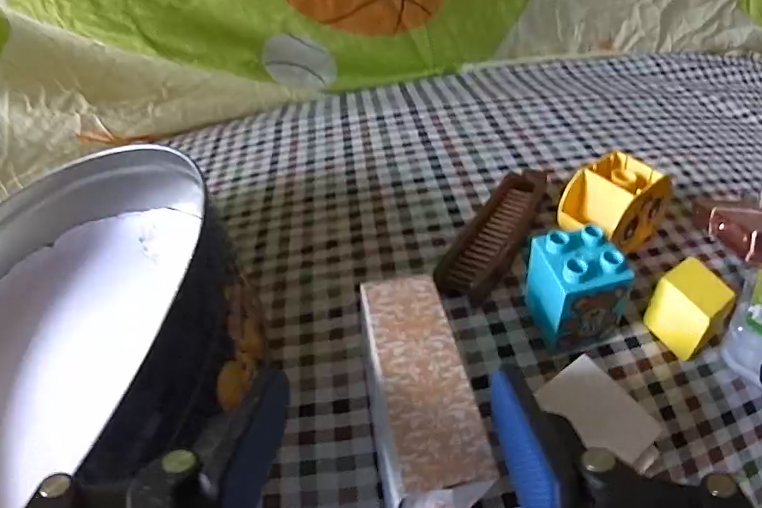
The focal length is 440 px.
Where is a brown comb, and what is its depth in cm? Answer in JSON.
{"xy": [491, 232], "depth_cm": 20.8}
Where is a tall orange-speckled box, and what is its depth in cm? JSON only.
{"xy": [424, 399], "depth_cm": 11.8}
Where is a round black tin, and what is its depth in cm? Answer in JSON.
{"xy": [40, 348], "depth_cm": 19.7}
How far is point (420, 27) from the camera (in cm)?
35.2
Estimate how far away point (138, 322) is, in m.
0.204
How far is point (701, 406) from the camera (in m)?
0.136
